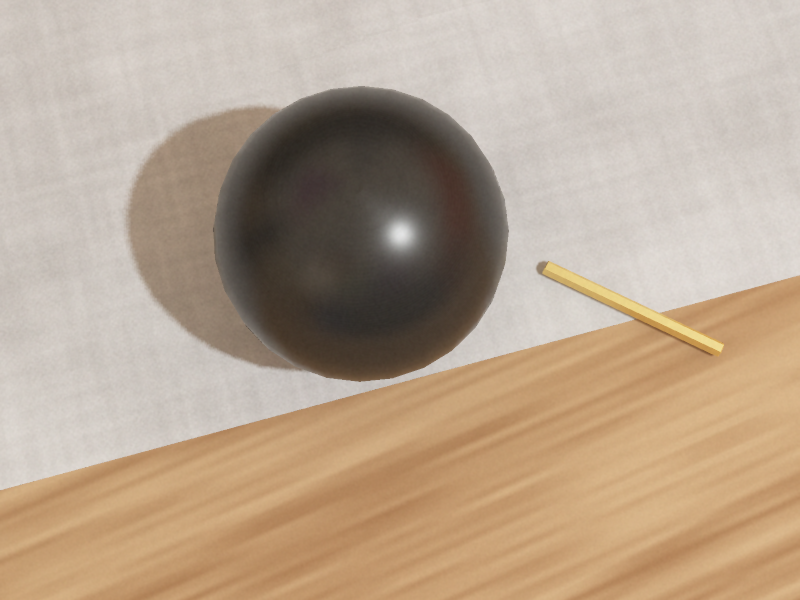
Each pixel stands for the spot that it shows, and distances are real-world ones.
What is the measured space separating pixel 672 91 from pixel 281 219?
0.417 ft

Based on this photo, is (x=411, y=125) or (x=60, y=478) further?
(x=60, y=478)

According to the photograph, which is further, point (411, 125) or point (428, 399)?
point (428, 399)

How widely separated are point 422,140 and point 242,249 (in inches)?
1.73

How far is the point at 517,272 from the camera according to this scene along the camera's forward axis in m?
0.303

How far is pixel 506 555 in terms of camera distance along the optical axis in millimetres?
287

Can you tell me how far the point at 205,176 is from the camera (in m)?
0.310

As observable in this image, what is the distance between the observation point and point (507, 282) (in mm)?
303

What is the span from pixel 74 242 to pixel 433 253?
0.111 meters

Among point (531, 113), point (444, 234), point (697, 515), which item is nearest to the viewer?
point (444, 234)

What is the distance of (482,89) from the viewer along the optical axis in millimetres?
315

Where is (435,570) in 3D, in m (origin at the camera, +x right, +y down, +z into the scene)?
(0.009, 0.065, 0.286)

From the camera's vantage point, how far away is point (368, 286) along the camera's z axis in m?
0.240

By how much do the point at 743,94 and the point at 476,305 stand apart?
10.9 centimetres

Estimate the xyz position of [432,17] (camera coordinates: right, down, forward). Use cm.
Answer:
(0.9, -7.6, 32.0)

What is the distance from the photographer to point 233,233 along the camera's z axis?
0.250m

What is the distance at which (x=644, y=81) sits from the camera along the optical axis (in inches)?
12.42

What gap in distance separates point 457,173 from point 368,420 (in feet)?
0.249

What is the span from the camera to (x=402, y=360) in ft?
0.839

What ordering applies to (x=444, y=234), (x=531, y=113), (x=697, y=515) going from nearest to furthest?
1. (x=444, y=234)
2. (x=697, y=515)
3. (x=531, y=113)

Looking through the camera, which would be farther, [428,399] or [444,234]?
[428,399]

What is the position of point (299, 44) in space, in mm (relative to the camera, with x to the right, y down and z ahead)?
(-27, -69, 319)

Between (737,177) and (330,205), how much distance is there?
0.408ft
